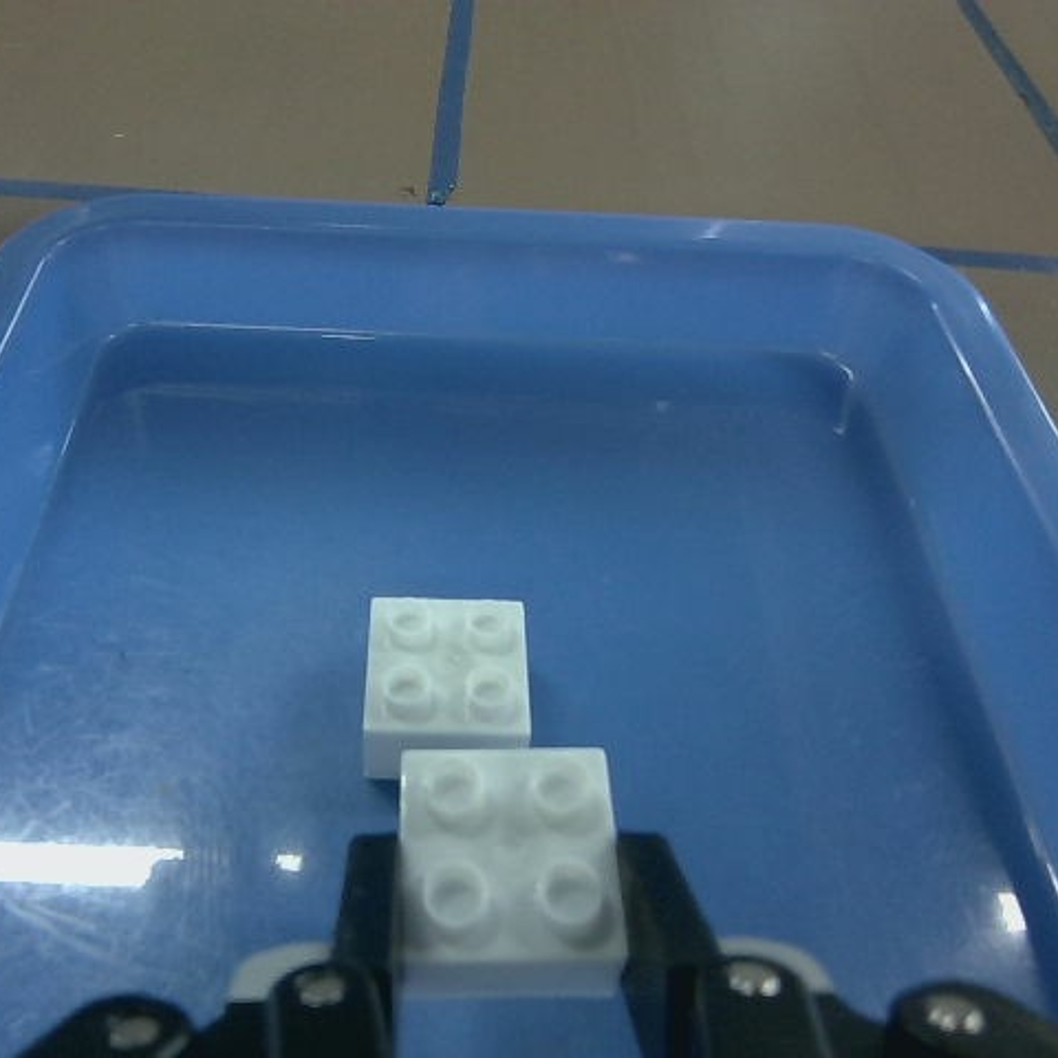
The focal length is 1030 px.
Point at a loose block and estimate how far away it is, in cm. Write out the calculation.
Position in the image: (446, 682)
Endpoints: (366, 688), (527, 688)
Span in the image = 527 - 366 = 161 px
Actual span ≈ 3.1 cm
Depth = focal length × actual span / span in the image = 1030 × 3.1 / 161 = 19.8 cm
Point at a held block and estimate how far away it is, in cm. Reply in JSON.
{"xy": [510, 867], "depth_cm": 14.7}
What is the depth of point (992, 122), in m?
0.410
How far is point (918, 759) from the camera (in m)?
0.216
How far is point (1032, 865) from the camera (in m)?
0.198
